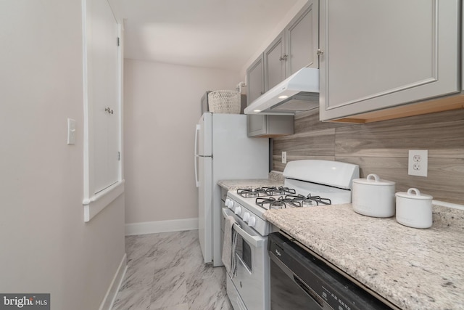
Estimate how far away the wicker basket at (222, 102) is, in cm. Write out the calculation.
Edges: (208, 102), (240, 102)
Physical span ≈ 38.5 cm
Apparent span = 240 - 208 = 32 px
Focal length ≈ 210 px
Distance from the camera = focal length * physical span / apparent span = 210 * 38.5 / 32 = 252.7 cm
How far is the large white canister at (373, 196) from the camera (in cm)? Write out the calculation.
Edges: (373, 173), (373, 217)
Physical span ≈ 20.0 cm
Apparent span = 217 - 173 = 44 px
Distance from the camera = focal length * physical span / apparent span = 210 * 20.0 / 44 = 95.5 cm
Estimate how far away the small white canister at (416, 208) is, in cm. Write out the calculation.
Edges: (414, 187), (414, 228)
Physical span ≈ 15.7 cm
Apparent span = 228 - 187 = 41 px
Distance from the camera = focal length * physical span / apparent span = 210 * 15.7 / 41 = 80.4 cm
